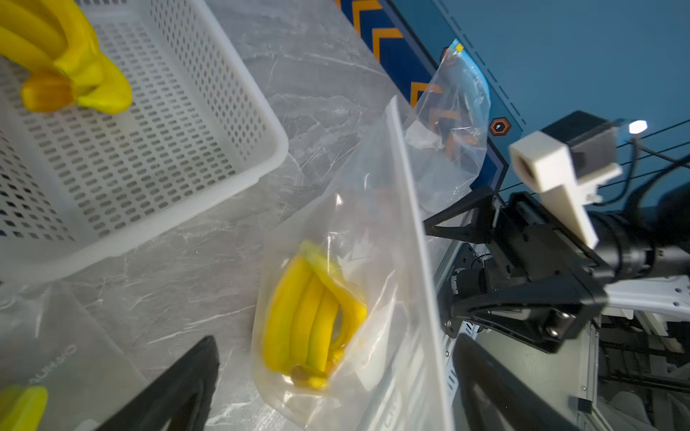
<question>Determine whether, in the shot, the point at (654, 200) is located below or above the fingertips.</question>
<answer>The point at (654, 200) appears above the fingertips in the shot.</answer>
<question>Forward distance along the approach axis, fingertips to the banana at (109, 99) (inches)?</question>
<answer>9.1 inches more.</answer>
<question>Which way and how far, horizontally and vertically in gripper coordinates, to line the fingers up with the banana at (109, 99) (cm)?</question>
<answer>Move 25.5 centimetres left and 7.1 centimetres up.</answer>
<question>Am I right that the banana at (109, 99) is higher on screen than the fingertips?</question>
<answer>Yes.</answer>
